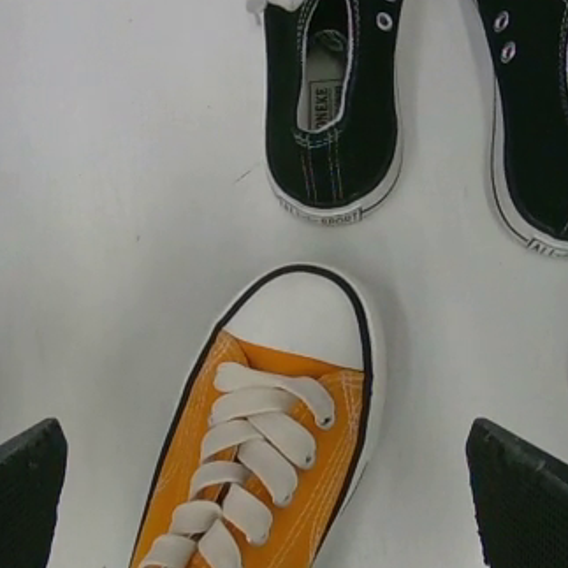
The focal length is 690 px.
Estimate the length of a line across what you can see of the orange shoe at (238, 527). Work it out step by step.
Real size ≈ 7.3 cm
Opposite edges: (149, 496), (315, 555)
Apparent size = √((315 - 149)² + (555 - 496)²) = 176 px
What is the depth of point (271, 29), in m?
0.32
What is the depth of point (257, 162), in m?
0.35
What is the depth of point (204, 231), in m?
0.35
